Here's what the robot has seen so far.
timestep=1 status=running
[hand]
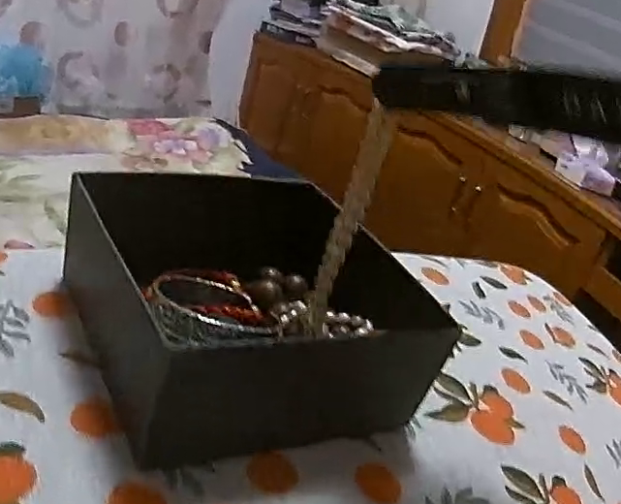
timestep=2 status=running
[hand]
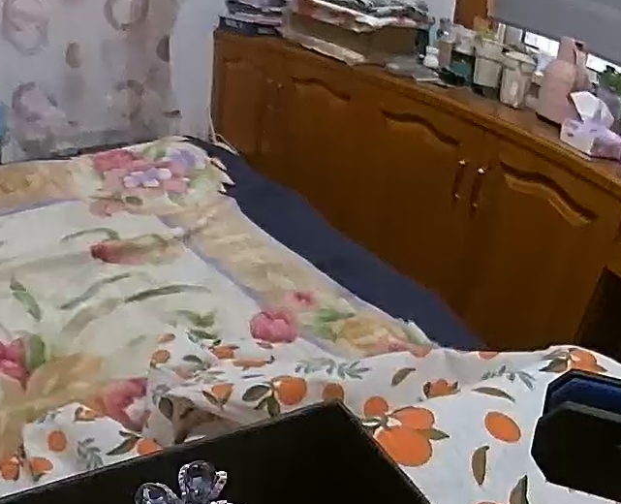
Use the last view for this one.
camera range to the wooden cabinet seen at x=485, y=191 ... 1.4 m
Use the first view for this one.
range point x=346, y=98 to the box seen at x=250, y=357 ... 1.8 m
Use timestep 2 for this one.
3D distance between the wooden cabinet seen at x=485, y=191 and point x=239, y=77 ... 1.1 m
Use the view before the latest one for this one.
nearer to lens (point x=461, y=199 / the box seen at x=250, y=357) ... the box seen at x=250, y=357
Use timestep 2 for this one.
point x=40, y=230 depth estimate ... 1.0 m
